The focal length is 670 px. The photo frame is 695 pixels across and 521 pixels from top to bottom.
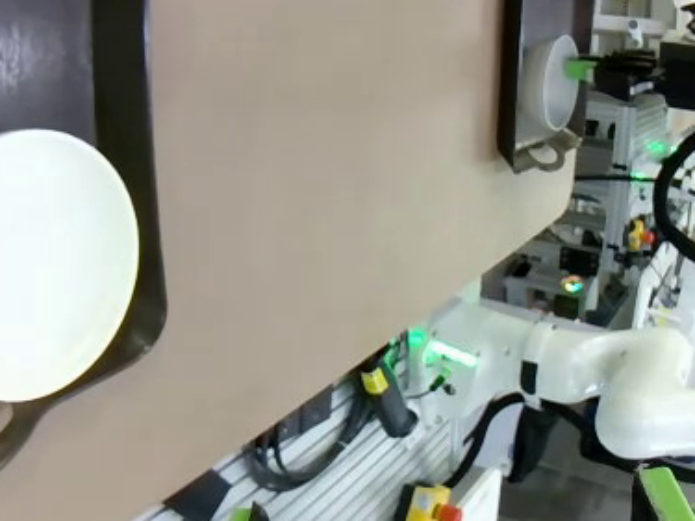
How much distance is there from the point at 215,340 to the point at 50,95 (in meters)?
0.26

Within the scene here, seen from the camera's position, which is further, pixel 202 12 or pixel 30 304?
pixel 202 12

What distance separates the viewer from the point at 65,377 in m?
0.31

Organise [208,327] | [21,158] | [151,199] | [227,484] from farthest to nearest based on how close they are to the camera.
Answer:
[227,484] > [208,327] > [151,199] > [21,158]

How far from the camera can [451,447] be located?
63.44 inches

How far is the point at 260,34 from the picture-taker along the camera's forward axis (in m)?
0.47

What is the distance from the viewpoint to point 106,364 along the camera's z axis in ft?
1.23

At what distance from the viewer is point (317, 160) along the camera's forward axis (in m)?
0.59

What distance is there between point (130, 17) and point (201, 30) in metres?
0.10

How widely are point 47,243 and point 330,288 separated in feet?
1.28

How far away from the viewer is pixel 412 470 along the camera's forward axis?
143.1cm

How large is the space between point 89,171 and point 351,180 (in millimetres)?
371

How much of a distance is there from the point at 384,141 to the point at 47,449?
0.44 m

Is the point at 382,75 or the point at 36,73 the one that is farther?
the point at 382,75

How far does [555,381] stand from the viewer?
135.9 cm

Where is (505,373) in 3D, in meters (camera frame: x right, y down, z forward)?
(0.341, 0.248, 1.423)

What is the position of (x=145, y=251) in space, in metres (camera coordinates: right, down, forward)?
(-0.116, -0.005, 0.374)

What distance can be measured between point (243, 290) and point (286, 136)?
12.9 cm

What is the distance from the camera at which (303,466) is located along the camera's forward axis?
1037mm

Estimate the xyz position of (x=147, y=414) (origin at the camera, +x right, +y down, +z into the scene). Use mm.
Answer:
(-146, 111, 465)

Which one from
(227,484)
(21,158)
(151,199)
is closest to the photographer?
(21,158)

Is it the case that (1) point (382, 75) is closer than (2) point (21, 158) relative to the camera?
No

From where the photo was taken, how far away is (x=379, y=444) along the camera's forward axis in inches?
49.73
